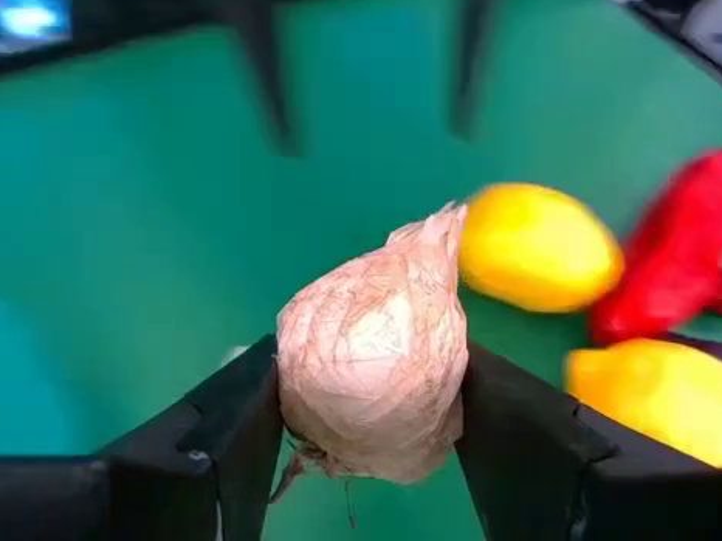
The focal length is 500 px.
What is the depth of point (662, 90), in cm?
30.3
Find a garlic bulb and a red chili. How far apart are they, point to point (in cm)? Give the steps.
Garlic bulb: pixel (371, 330), depth ≈ 8.7 cm
Red chili: pixel (677, 282), depth ≈ 19.9 cm
Offset across the image ≈ 13.3 cm
Depth offset = 19.9 − 8.7 = 11.2 cm
Total distance = √(offset across the image² + depth offset²) = √(13.3² + 11.2²) = 17.4 cm
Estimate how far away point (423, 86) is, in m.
0.32
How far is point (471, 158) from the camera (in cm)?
28.3
